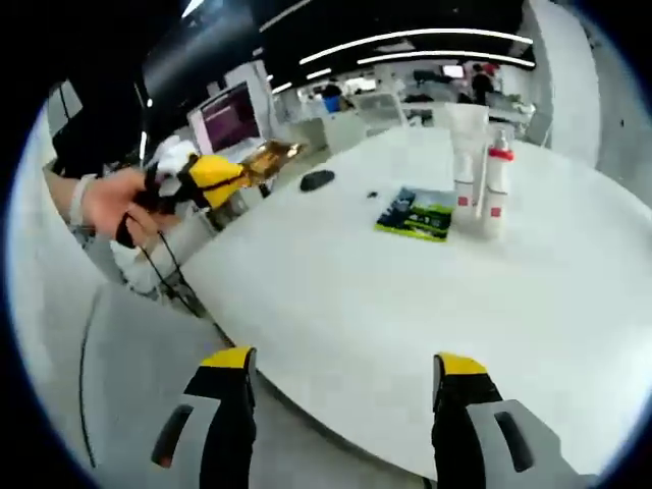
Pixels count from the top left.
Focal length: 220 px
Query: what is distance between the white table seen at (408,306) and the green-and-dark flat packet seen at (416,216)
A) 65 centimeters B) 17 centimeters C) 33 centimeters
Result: B
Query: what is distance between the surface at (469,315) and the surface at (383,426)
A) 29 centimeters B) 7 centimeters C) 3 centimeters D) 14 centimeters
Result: D
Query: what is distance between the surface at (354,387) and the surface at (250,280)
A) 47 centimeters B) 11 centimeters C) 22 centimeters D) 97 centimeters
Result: C
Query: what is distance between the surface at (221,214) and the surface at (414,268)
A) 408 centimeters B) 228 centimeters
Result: B
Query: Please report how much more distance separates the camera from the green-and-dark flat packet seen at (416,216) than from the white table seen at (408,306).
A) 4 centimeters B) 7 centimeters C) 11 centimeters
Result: C
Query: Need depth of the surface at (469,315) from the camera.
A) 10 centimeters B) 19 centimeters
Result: B
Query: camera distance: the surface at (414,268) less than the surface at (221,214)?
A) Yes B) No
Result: A
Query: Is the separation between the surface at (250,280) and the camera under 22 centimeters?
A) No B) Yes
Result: A
